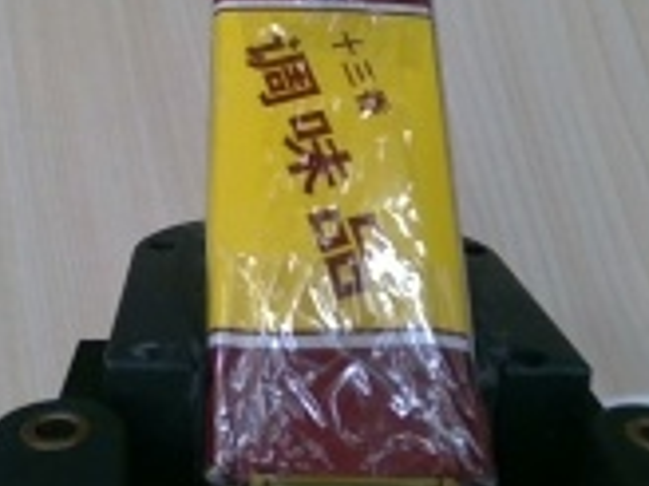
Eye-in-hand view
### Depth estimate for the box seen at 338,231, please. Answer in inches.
3.1 inches

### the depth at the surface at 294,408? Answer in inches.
2.8 inches

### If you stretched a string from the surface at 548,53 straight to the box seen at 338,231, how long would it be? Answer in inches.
10.0 inches

